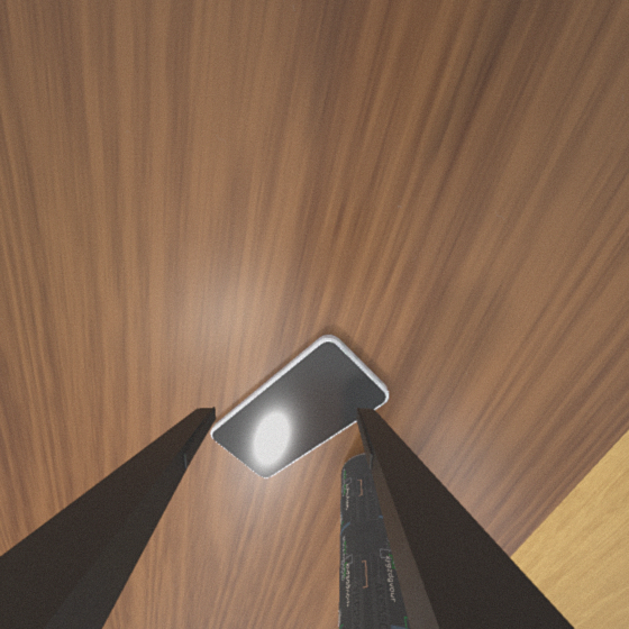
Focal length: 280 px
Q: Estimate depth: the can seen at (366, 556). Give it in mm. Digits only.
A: 164
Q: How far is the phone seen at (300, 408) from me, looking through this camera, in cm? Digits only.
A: 21.5
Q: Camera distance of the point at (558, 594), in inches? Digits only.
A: 52.1
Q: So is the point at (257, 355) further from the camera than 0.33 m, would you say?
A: nope
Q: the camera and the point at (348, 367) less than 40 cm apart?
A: yep
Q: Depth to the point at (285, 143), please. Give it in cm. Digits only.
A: 15.7
